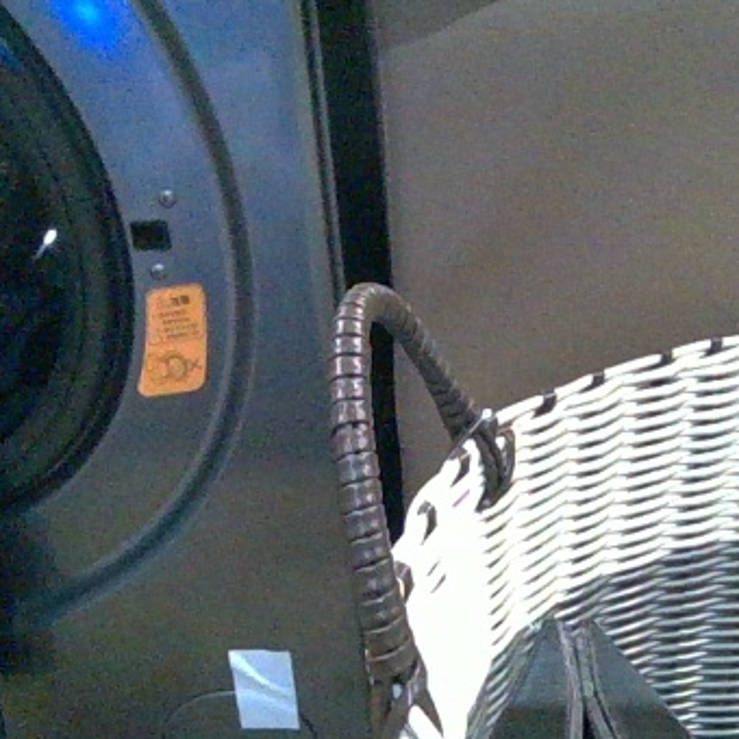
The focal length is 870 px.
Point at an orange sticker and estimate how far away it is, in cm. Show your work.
Position in the image: (177, 311)
Endpoints: (146, 341), (207, 341)
Apparent size = 207 − 146 = 61 px
Physical size ≈ 3.5 cm
Depth = focal length × physical size ÷ apparent size = 870 × 3.5 ÷ 61 = 49.9 cm
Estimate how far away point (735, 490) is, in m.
0.48
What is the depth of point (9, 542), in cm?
55.2
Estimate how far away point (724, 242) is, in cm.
44.2
